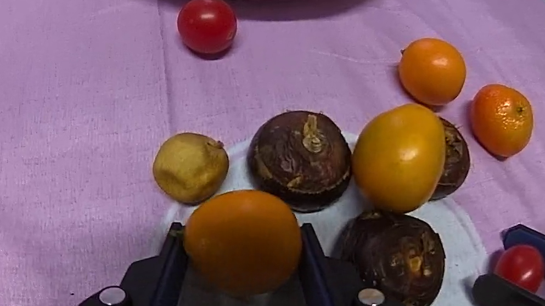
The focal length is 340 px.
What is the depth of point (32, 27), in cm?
17.7
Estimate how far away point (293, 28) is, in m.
0.190
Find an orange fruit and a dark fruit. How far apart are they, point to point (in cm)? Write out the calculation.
Orange fruit: pixel (243, 236), depth ~ 9.8 cm
Dark fruit: pixel (298, 154), depth ~ 12.3 cm
Gap in the image plane ~ 3.2 cm
Depth gap = 12.3 - 9.8 = 2.5 cm
Straight-line distance = sqrt(gap in the image plane**2 + depth gap**2) = sqrt(3.2**2 + 2.5**2) = 4.1 cm
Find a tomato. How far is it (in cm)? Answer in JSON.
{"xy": [207, 21], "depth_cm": 15.5}
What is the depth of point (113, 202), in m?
0.129
